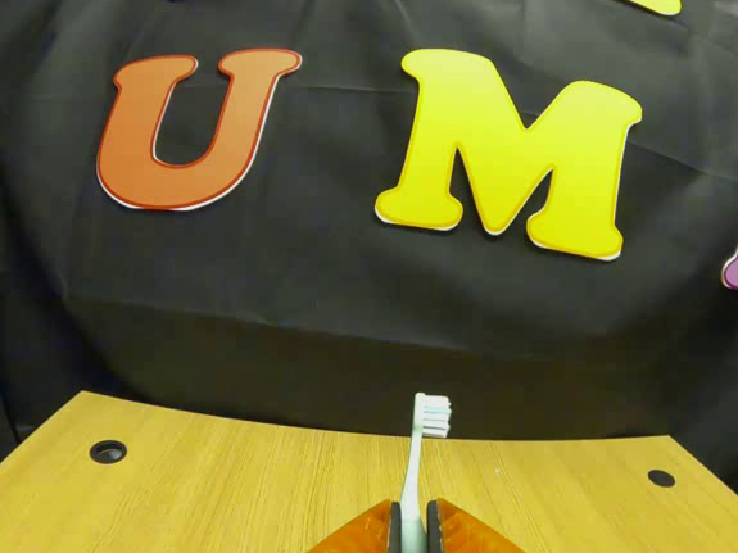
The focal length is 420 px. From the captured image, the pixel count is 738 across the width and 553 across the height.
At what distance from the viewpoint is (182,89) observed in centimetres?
50.3

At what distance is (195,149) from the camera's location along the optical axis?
0.504 metres

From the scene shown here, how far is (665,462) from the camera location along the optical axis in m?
0.506

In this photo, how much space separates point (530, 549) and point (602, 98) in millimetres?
703

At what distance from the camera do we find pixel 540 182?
0.511 metres

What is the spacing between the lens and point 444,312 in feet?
1.708

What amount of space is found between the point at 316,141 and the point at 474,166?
0.208 meters

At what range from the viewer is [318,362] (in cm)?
52.9

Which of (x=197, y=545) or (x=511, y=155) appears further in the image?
(x=511, y=155)

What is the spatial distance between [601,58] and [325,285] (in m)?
0.579

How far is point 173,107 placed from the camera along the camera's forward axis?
501mm

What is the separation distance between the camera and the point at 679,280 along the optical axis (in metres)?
0.489

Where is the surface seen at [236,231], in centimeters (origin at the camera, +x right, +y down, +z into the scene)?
(-17.1, -6.9, 51.1)

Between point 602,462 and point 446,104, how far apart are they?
65.3 cm

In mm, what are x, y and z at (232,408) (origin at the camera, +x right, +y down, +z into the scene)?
(-203, 209, 546)

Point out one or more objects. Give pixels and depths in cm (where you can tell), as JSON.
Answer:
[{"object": "bench", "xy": [216, 497], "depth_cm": 37.8}, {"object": "toothbrush", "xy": [413, 471]}]

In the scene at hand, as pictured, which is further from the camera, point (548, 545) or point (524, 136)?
point (524, 136)
